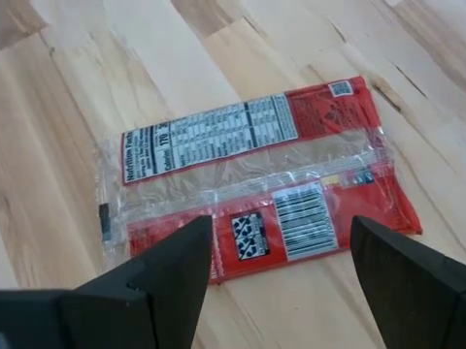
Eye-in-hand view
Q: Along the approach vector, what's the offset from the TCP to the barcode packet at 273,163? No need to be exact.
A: 3 in.
